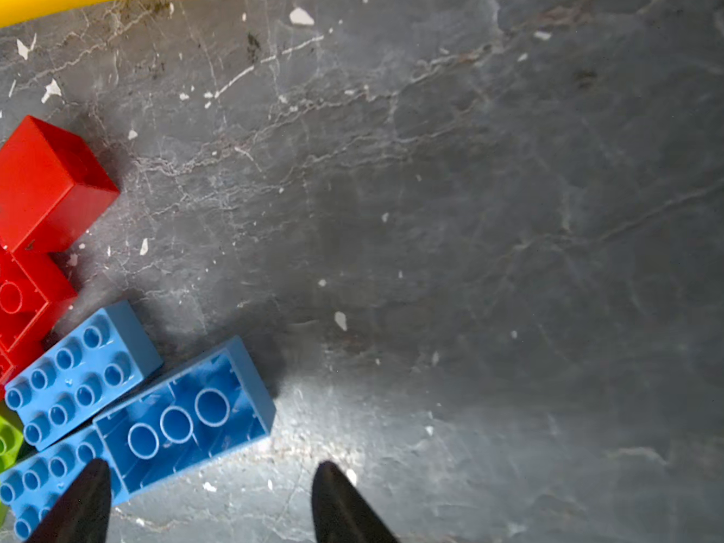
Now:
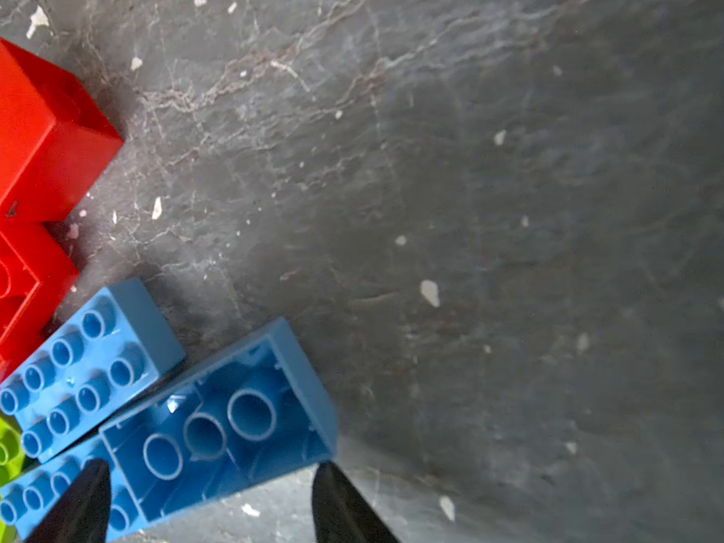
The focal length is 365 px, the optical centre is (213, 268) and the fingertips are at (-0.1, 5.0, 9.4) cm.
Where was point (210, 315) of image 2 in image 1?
[183, 332]
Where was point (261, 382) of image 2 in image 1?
[220, 382]
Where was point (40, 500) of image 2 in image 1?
[37, 480]
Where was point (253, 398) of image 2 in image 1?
[214, 395]
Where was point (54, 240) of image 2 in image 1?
[56, 267]
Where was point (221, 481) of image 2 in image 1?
[188, 458]
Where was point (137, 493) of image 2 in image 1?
[121, 470]
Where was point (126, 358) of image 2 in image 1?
[117, 363]
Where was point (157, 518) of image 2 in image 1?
[136, 490]
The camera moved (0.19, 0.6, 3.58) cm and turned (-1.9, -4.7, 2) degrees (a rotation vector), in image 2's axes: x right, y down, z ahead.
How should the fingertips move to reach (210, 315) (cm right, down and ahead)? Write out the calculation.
Match in image 1: (183, 332)
Lens distortion: small
With the camera's turn undone = (183, 332) rotated by (1.9, 4.7, -2) degrees = (215, 320)
Parallax in x = 215 - 210 = 5 px, too small to triangulate
Depth by eye: about 12.2 cm
Right of the camera = (x - centre x) * depth / focal length = (210 - 213) * 12.2 / 365 = -0.1 cm
Down from the camera = (y - centre y) * depth / focal length = (315 - 268) * 12.2 / 365 = 1.6 cm
From the fingertips = (right, down, depth) - fingertips = (-0.1, 1.6, 12.2) - (-0.1, 5.0, 9.4) = (0.0, -3.4, 2.8) cm
Is that point where the fingertips would close? no
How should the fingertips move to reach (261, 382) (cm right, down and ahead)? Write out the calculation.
Match in image 1: (220, 382)
Lens distortion: small, but non-square pixels can throw off triangulation
Depth by eye: about 9.4 cm
Right of the camera: about 1.2 cm
Down from the camera: about 2.7 cm
From the fingertips = (right, down, depth) - fingertips = (1.2, 2.7, 9.4) - (-0.1, 5.0, 9.4) = (1.3, -2.3, 0.0) cm
Is that point where the fingertips would close? no
